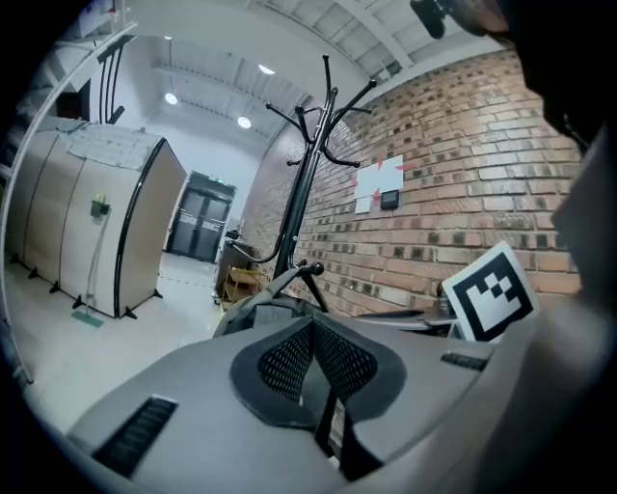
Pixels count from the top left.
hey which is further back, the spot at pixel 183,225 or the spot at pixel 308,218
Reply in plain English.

Comparing the spot at pixel 308,218 and the spot at pixel 183,225, the more distant object is the spot at pixel 183,225.

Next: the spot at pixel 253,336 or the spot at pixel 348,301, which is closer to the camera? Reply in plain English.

Between the spot at pixel 253,336 and the spot at pixel 348,301, the one that comes first in depth is the spot at pixel 253,336.

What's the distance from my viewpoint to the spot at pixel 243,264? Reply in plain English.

From where the picture was taken, the spot at pixel 243,264 is about 2.072 meters away.

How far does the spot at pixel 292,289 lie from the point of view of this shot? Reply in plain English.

In this image, the depth of the spot at pixel 292,289 is roughly 1.097 meters.

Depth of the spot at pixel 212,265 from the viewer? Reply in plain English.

The range from the camera to the spot at pixel 212,265 is 4.134 meters.

